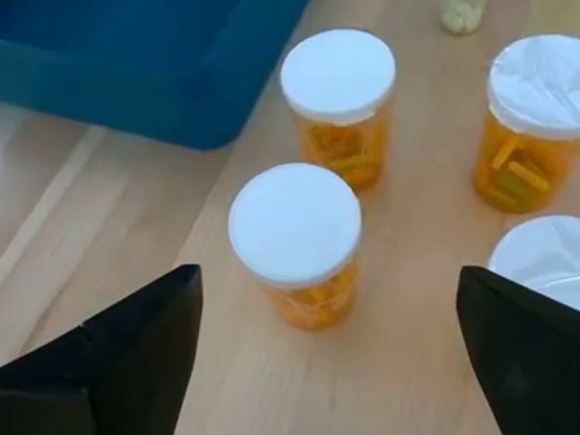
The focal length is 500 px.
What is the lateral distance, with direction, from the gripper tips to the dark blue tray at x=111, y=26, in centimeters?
Maybe 12.8 cm left.
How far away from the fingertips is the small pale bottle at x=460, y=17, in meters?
It's 0.237 m.
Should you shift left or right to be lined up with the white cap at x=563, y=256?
Right, judging by the image.
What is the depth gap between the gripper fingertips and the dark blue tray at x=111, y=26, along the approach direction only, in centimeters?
Something like 26.8 cm.
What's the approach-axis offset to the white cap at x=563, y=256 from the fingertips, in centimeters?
Something like 3.6 cm.
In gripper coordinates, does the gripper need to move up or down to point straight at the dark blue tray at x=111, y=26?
Move up.
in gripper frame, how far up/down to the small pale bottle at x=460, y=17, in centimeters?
The gripper should go 6.2 cm up.
